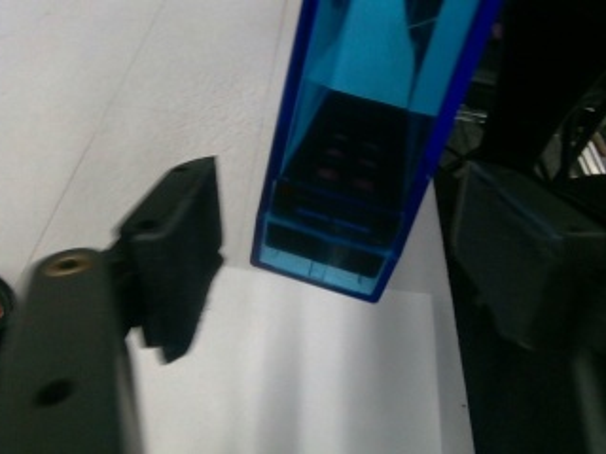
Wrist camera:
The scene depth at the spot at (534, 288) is 8 cm.
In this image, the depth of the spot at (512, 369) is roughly 19 cm.
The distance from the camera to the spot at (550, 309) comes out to 7 cm.
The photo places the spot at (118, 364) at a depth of 6 cm.
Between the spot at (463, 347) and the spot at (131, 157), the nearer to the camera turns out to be the spot at (463, 347).
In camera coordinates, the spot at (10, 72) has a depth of 25 cm.
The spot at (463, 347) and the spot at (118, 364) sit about 18 cm from each other.
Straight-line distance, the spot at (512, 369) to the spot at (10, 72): 33 cm.
